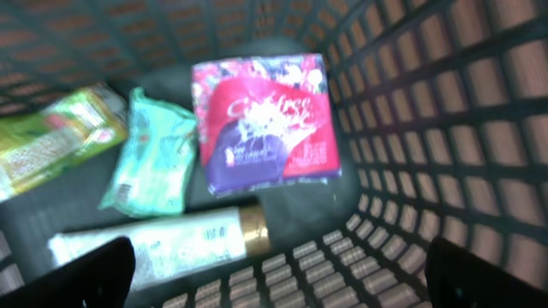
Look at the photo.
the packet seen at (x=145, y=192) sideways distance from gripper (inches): left 5.1
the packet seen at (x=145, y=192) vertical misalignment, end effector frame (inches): down 3.3
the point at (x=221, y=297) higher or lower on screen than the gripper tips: lower
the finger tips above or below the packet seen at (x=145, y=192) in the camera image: below
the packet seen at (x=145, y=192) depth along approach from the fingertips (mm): 160
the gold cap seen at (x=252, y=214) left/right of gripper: left
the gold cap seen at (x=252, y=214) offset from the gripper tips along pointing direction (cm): 15.3
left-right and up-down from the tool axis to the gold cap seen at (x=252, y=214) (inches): left 0.9, then down 4.1
